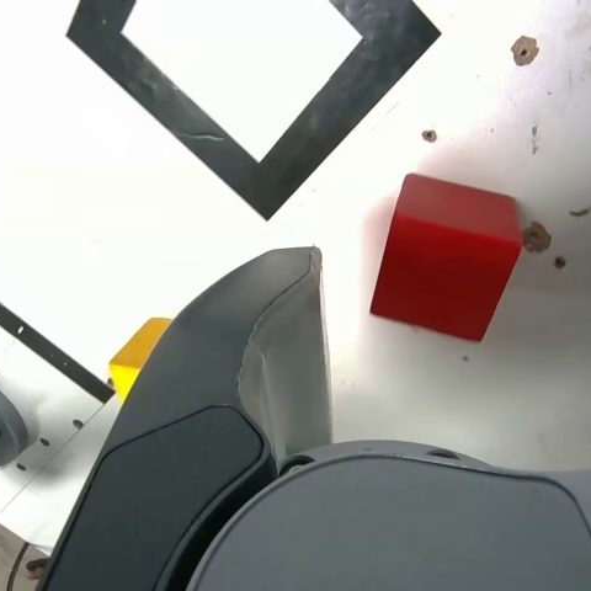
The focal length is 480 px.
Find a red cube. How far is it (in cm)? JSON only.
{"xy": [445, 255], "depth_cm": 15.1}
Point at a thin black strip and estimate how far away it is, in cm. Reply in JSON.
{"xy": [11, 323], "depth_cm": 29.4}
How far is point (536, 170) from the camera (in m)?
0.168
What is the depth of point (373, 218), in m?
0.195
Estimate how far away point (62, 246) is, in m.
0.249
